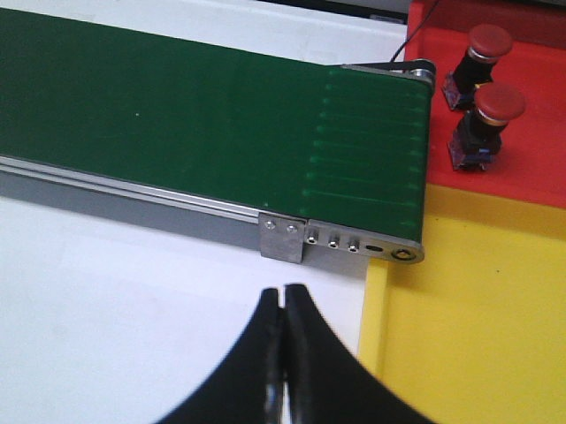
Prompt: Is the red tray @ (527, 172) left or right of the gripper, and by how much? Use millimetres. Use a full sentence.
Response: Centering the tool tip on the red tray @ (527, 172) calls for a sideways translation of 220 millimetres to the right.

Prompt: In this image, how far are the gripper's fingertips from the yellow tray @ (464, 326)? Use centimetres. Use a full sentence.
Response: From the end effector fingertips to the yellow tray @ (464, 326) it is 25.6 centimetres.

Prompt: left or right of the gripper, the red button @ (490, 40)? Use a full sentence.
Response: With respect to the fingers, the red button @ (490, 40) is located on the right.

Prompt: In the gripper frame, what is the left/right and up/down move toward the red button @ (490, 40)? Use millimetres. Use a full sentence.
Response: The gripper should go 177 millimetres to the right and 69 millimetres up.

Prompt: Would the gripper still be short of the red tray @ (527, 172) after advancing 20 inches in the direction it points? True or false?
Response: false

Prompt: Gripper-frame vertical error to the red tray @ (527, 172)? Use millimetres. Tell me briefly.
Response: Move the gripper 44 millimetres down.

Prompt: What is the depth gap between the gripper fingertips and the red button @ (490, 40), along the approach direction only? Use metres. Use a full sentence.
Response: The red button @ (490, 40) lies ahead of the gripper tips, along the gripper axis, by 0.309 metres.

